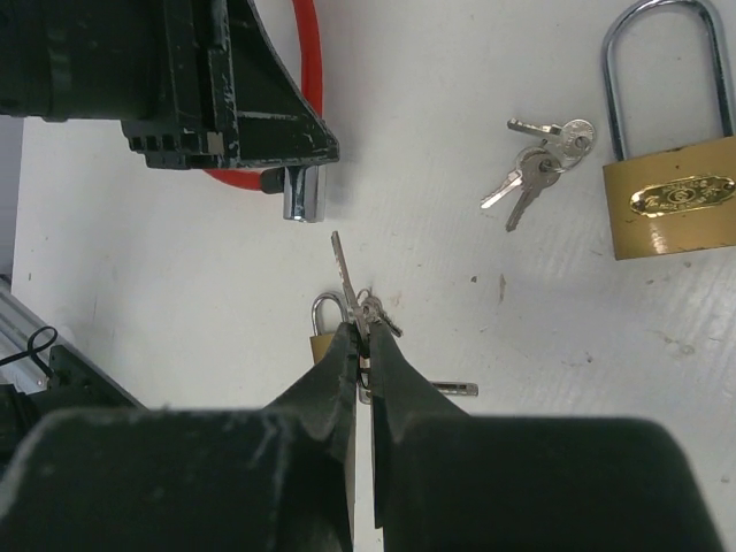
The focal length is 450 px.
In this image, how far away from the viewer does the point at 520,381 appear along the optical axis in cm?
24.5

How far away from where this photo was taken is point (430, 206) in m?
0.267

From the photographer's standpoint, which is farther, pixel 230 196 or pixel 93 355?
pixel 93 355

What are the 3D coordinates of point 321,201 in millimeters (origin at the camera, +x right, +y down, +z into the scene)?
(-28, -46, 264)

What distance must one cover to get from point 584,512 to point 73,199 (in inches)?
22.96

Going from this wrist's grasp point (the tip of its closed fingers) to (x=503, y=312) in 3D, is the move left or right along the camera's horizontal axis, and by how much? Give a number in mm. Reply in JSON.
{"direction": "right", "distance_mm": 75}

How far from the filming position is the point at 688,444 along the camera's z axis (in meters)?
0.206

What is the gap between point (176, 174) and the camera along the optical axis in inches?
15.40

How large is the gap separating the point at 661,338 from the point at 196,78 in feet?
0.774

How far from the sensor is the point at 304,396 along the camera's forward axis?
86 mm

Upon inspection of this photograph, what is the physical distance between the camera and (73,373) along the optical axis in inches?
19.65

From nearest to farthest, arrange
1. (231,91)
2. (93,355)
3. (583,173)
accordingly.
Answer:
(231,91) → (583,173) → (93,355)

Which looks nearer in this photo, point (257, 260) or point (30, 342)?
point (257, 260)

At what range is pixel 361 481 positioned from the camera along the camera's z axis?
0.094 m

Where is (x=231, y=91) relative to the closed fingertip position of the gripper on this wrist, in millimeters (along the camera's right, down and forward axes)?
(-58, -98, 41)

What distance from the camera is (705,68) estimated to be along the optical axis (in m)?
0.193

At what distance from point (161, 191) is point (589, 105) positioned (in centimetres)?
35.0

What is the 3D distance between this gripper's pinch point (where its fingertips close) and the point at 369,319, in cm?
14.2

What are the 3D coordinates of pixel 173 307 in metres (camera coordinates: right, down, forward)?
(-0.179, 0.026, 0.406)

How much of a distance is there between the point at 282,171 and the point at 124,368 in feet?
1.035

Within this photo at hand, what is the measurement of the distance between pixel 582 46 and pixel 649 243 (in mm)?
103

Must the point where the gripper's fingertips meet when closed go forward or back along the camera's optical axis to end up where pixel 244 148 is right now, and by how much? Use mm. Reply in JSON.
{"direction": "forward", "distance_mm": 59}

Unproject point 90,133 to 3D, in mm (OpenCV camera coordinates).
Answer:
(-292, -152, 464)

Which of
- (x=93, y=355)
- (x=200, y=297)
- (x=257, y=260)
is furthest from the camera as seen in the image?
(x=93, y=355)

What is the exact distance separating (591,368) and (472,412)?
72 mm

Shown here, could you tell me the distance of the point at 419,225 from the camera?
10.68 inches
